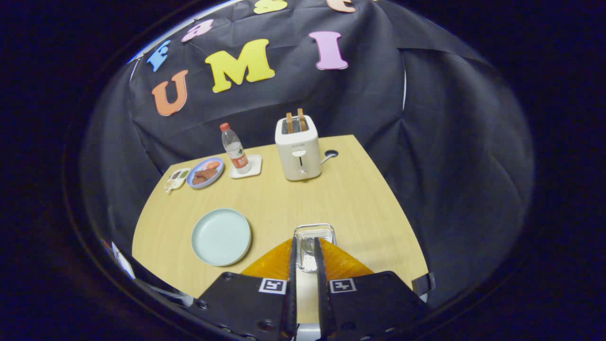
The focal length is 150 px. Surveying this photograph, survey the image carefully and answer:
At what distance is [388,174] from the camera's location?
38.84 inches

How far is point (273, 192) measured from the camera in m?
0.48

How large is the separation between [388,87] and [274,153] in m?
0.75

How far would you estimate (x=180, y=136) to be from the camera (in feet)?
2.25

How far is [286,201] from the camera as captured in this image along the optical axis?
44.3 cm

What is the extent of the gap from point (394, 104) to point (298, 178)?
2.406 feet

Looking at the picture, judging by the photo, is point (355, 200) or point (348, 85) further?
point (348, 85)

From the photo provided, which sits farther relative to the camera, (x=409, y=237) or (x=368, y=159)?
(x=368, y=159)

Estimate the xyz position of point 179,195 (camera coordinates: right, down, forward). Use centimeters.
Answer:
(-57.2, 11.3, 49.2)

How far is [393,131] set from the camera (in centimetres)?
78.7

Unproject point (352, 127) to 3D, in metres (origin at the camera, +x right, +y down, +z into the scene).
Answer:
(0.256, -0.302, 0.809)

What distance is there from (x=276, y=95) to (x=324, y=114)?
0.916 feet

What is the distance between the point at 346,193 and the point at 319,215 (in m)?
0.11

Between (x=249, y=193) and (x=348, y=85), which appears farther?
(x=348, y=85)

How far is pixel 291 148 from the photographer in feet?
1.34

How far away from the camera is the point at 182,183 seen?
0.54m

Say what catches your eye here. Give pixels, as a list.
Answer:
- wire cutlery holder [307,233]

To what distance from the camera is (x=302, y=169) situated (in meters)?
0.47
